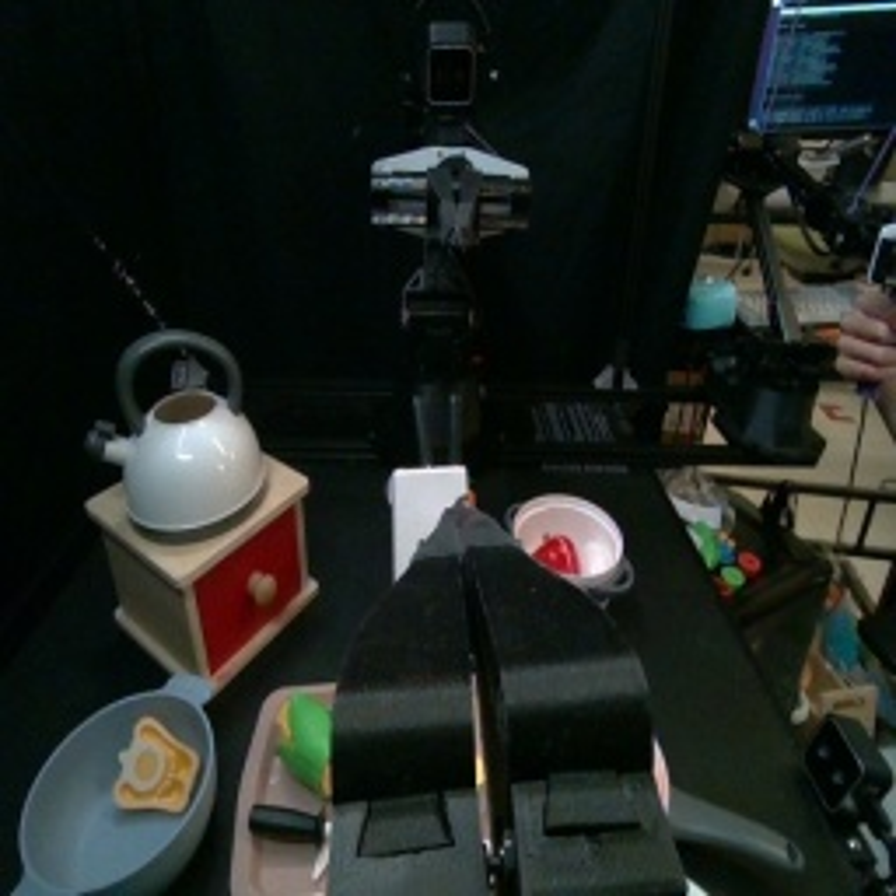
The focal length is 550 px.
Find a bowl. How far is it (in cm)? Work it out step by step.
Pixel: (71, 834)
Edge pixels: (33, 785), (215, 785)
Apparent size = 215 - 33 = 182 px
Physical size: about 12.4 cm
Depth = focal length * physical size / apparent size = 550 * 12.4 / 182 = 37.5 cm
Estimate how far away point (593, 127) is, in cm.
73.3
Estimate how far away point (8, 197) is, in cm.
55.9
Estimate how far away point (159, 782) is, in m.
0.391
